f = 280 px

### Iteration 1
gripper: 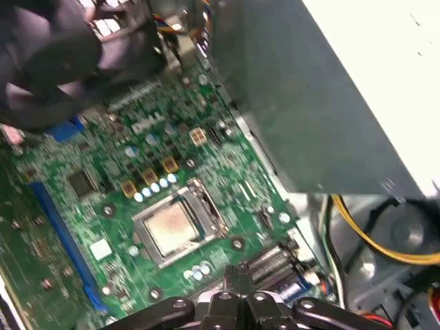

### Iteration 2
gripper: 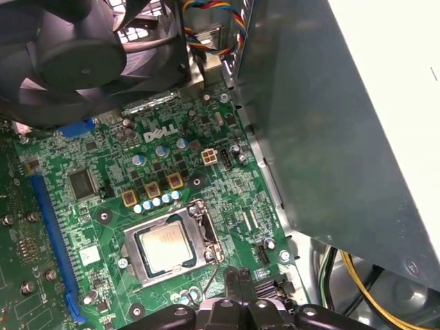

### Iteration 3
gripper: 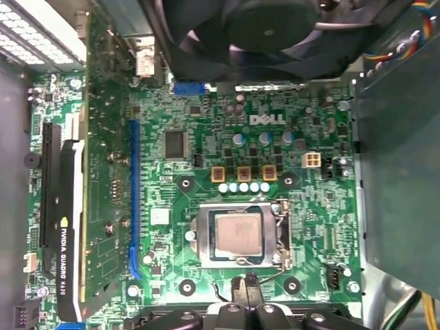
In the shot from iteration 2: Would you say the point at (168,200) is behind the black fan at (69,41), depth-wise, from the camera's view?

yes

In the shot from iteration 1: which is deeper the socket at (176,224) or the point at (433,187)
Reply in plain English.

The socket at (176,224), by depth.

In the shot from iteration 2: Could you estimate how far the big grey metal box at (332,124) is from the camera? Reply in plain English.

Roughly 10.3 cm.

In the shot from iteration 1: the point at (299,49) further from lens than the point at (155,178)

no

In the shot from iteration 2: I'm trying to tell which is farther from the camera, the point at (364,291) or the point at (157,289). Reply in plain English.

The point at (157,289) is further.

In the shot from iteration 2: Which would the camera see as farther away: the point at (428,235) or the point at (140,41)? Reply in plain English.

The point at (140,41) is further.

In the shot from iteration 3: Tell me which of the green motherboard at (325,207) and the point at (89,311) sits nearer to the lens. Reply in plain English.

The closer one is the point at (89,311).

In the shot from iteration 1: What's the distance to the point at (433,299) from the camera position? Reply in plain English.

It's 18.1 cm away.

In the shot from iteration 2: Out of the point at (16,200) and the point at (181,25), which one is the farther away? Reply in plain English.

The point at (16,200) is further away.

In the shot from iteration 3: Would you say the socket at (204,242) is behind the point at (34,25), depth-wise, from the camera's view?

yes

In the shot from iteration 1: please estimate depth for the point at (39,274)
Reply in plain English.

Roughly 16.5 cm from the viewpoint.

